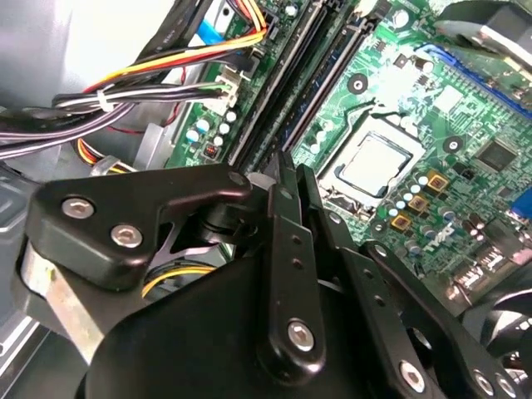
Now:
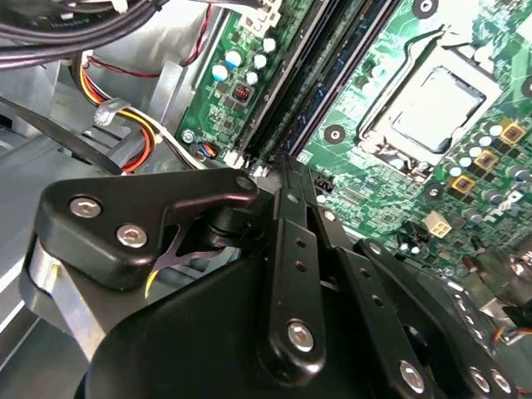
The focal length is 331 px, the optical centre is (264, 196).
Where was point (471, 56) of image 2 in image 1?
[398, 123]
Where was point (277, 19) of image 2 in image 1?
[235, 99]
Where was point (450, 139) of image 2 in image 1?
[386, 186]
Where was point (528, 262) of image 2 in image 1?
[463, 285]
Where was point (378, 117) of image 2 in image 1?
[326, 169]
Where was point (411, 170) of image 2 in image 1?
[356, 211]
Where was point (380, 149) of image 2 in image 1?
[329, 194]
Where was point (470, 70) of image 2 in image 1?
[397, 134]
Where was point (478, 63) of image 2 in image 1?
[404, 128]
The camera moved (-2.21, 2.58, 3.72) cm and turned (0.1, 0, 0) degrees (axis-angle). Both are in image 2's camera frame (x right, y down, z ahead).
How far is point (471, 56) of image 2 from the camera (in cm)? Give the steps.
Same point in image 1: (398, 123)
Lens distortion: small
Corrected for the turn = (398, 123) rotated by (-0.1, 0, 0) degrees = (398, 124)
Shift in x = 398 - 471 = -73 px
Pixels from centre = 398 - 264 = 134 px
Depth = (focal length · move right - pixels from centre · move ahead) / shift = (331 · (-2.21) - 134 · 3.72) / (-73) = (-731.51 - 498.48) / (-73) = -1229.99 / (-73) = 16.8 cm
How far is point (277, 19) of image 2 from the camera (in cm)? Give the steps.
Same point in image 1: (235, 99)
Lens distortion: small
Corrected for the turn = (235, 99) rotated by (-0.1, 0, 0) degrees = (235, 100)
Shift in y = 100 - 19 = 81 px
Pixels from centre = 100 - 196 = -96 px
Depth = (focal length · move down - pixels from centre · move ahead) / shift = (331 · 2.58 - (-96) · 3.72) / 81 = (853.98 - (-357.12)) / 81 = 1211.1 / 81 = 15.0 cm
